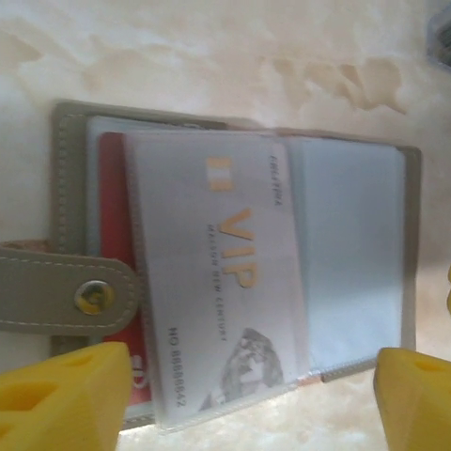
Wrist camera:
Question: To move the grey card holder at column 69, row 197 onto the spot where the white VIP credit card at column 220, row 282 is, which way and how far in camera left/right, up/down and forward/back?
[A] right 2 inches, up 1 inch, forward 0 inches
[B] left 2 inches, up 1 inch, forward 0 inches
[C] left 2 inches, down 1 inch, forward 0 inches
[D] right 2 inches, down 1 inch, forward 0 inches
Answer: [D] right 2 inches, down 1 inch, forward 0 inches

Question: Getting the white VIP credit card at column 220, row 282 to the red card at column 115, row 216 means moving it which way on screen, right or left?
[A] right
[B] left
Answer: [B] left

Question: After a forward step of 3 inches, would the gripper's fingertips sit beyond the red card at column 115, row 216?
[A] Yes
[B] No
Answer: [A] Yes

